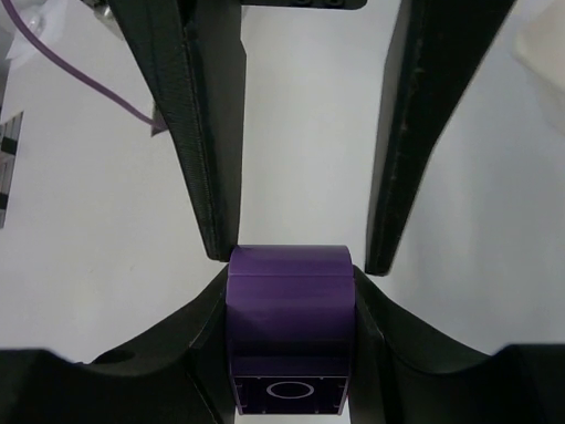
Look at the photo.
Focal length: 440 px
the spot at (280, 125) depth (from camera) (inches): 18.2
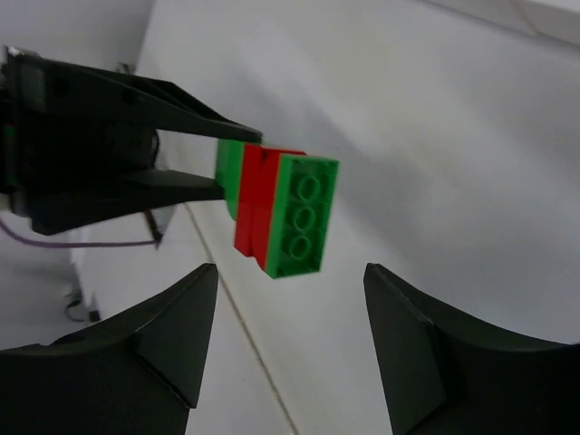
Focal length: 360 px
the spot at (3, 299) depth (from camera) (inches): 47.4
